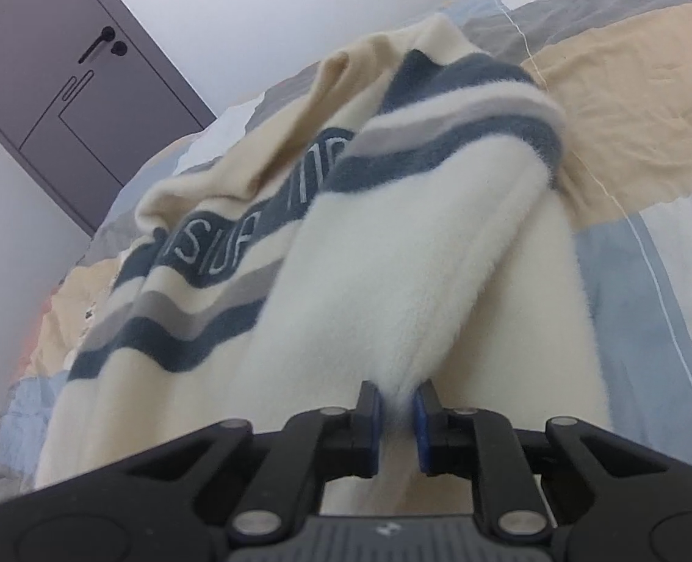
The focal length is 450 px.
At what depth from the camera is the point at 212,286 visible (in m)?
0.360

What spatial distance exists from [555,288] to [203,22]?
129.6 centimetres

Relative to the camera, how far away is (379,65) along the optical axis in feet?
1.305

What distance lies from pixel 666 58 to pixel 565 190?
0.176 meters

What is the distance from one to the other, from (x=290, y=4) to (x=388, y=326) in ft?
3.857

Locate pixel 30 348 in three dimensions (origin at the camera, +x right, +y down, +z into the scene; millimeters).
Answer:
(-606, 123, 701)

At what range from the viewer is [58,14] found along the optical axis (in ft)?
3.505

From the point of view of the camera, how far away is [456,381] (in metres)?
0.148

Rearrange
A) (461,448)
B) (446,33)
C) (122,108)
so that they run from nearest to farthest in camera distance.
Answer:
(461,448) → (446,33) → (122,108)

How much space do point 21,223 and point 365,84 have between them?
5.921ft

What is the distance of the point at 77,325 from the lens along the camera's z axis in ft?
1.898

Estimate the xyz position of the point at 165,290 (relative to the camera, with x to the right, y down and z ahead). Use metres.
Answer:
(-0.150, 0.008, 0.351)

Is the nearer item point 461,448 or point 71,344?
point 461,448

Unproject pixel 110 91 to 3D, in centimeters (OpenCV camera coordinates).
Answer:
(-81.5, -63.5, 128.6)

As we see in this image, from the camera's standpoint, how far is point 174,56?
118.3 cm

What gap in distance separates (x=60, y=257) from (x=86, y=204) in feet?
0.840

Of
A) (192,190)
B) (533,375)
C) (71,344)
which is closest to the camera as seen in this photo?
(533,375)

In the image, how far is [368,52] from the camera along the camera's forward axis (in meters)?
0.393

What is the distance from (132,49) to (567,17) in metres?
1.284

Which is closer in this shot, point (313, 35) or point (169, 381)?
point (169, 381)

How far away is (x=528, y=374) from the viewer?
0.144 metres

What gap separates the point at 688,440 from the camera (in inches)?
5.25

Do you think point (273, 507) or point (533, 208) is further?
point (533, 208)
